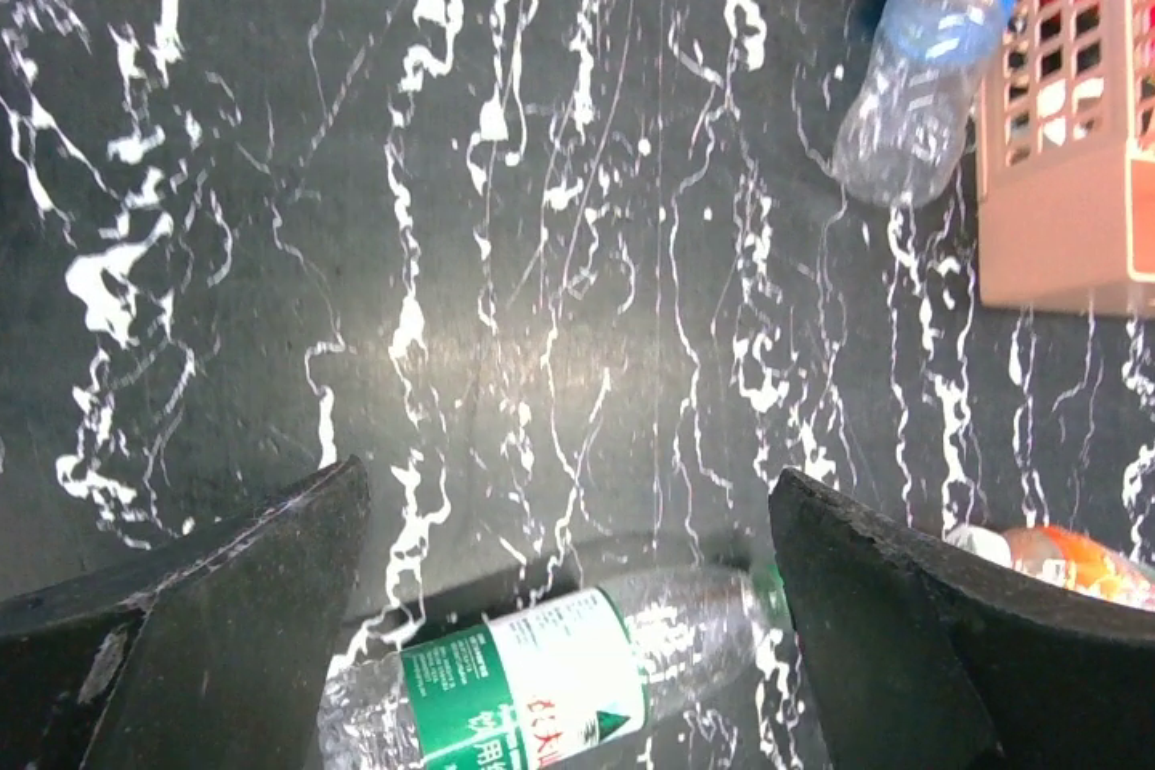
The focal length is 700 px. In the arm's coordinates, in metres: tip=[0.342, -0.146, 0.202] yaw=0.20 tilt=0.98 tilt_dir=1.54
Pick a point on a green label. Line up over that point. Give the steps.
Green label: at (453, 666)
Where the gripper would land: (447, 455)
Error right in the image ≈ -0.004 m
Error up in the image ≈ -0.083 m
Image right, in the arm's axes = (cos(yaw), sin(yaw)) = (cos(0.20), sin(0.20)) = (0.980, 0.199)
Image up, in the arm's axes = (-sin(yaw), cos(yaw)) = (-0.199, 0.980)
Move = error right × image right + error up × image up = -0.004 × (0.980, 0.199) + (-0.083) × (-0.199, 0.980) = (0.013, -0.082) m
New position = tip + move = (0.342, -0.146) + (0.013, -0.082) = (0.355, -0.228) m
Length of the move = √(0.013² + (-0.082)²) = 0.083 m
Lined up before moving (within 0.02 m)? 0.083 ≥ 0.02, so no
